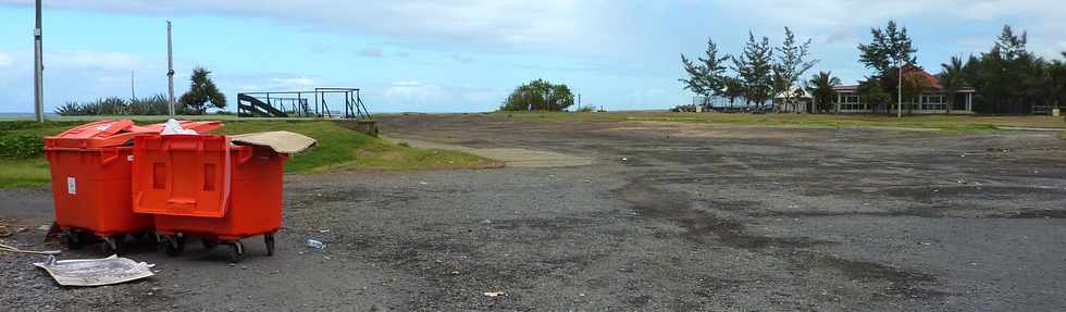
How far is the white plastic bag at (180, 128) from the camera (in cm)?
762.1
